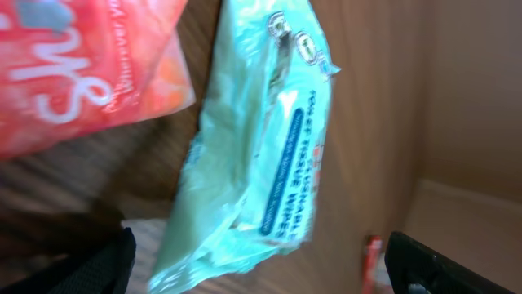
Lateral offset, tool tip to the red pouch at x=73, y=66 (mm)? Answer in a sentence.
The side offset from the fingertips to the red pouch at x=73, y=66 works out to 33 mm to the left.

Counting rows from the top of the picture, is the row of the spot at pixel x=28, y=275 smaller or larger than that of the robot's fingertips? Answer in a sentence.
The row number is larger for the spot at pixel x=28, y=275.

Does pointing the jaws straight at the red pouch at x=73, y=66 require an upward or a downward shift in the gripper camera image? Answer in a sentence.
In the wrist camera image, pointing straight at the red pouch at x=73, y=66 requires the gripper to move up.

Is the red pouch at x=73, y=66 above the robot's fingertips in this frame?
Yes.

